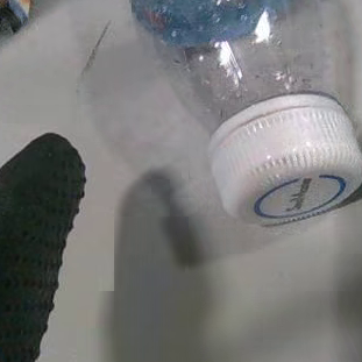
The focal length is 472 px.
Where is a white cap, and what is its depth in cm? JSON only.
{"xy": [287, 163], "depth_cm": 8.6}
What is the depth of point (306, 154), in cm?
8.7
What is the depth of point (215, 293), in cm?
10.8
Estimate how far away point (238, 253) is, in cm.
11.1
